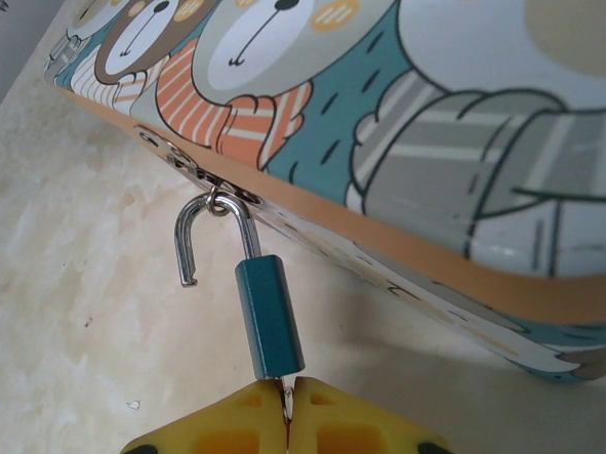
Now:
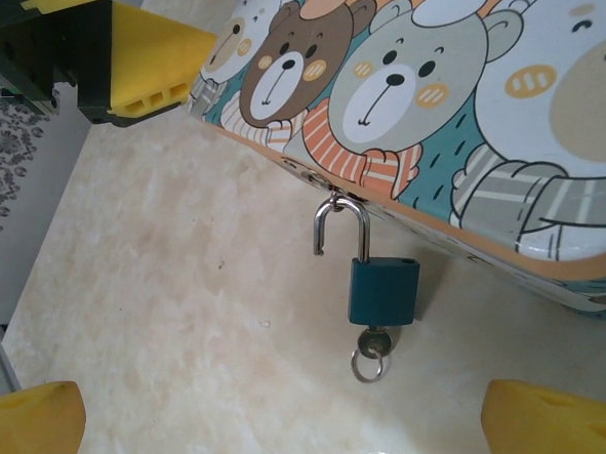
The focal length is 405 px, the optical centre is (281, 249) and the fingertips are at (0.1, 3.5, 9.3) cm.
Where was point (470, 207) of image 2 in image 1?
[381, 174]
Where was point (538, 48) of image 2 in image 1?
out of view
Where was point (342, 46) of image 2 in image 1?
out of view
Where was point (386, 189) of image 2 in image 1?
[251, 153]
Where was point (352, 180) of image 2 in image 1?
[207, 145]
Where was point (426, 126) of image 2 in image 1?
[322, 55]
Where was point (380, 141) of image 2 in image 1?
[254, 85]
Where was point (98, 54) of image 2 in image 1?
out of view
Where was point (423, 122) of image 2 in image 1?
[319, 51]
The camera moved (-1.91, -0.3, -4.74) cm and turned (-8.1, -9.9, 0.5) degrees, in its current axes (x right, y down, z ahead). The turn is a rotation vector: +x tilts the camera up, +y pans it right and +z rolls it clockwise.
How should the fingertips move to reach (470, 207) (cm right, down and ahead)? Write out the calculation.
Same point in image 1: (381, 174)
Lens distortion: small
With the camera's turn undone = (381, 174) rotated by (8.1, 9.9, -0.5) degrees = (464, 105)
Disparity in y = 105 − 207 = -102 px
Pixels from centre = 105 − 249 = -144 px
Depth = (focal length × move down − pixels from centre × move ahead) ÷ disparity = (405 × (-0.3) − (-144) × (-4.74)) ÷ (-102) = (-121.5 − 682.56) ÷ (-102) = -804.06 ÷ (-102) = 7.9 cm
Right of the camera = (x − centre x) × depth ÷ focal length = (470 − 281) × 7.9 ÷ 405 = 3.7 cm
Down from the camera = (y − centre y) × depth ÷ focal length = (207 − 249) × 7.9 ÷ 405 = -0.8 cm
From the fingertips = (right, down, depth) − fingertips = (3.7, -0.8, 7.9) − (0.1, 3.5, 9.3) = (3.6, -4.3, -1.4) cm
Between the fingers? no
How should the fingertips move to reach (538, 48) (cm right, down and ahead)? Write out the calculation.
Same point in image 1: out of view, so can't triangulate
Depth by eye ≈ 8.0 cm
Right of the camera = (x − centre x) × depth ÷ focal length = (538 − 281) × 8.0 ÷ 405 = 5.1 cm
Down from the camera = (y − centre y) × depth ÷ focal length = (48 − 249) × 8.0 ÷ 405 = -4.0 cm
From the fingertips = (right, down, depth) − fingertips = (5.1, -4.0, 8.0) − (0.1, 3.5, 9.3) = (5.0, -7.5, -1.3) cm
Between the fingers? no
